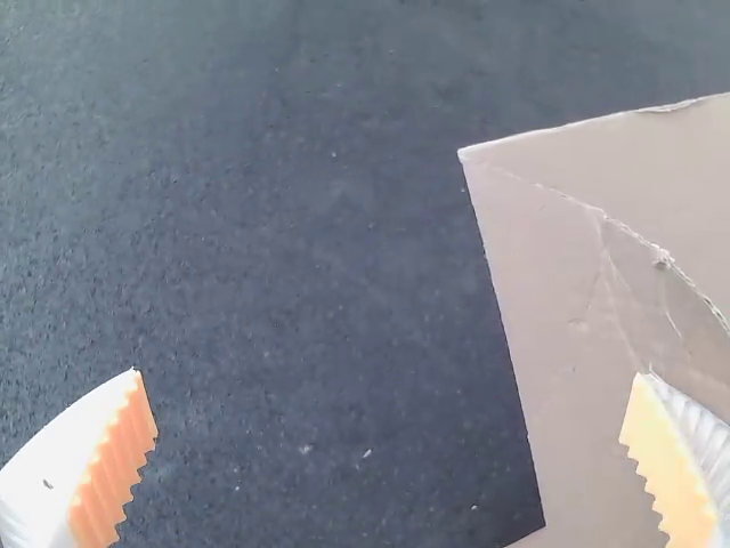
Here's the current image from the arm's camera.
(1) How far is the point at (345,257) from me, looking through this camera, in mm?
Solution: 312 mm
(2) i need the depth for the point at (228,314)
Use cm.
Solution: 29.1 cm
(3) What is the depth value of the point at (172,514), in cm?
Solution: 24.5 cm
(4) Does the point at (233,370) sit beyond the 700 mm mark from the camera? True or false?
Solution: false
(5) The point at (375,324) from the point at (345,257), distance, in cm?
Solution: 3.9 cm
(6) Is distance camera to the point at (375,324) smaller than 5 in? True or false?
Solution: false
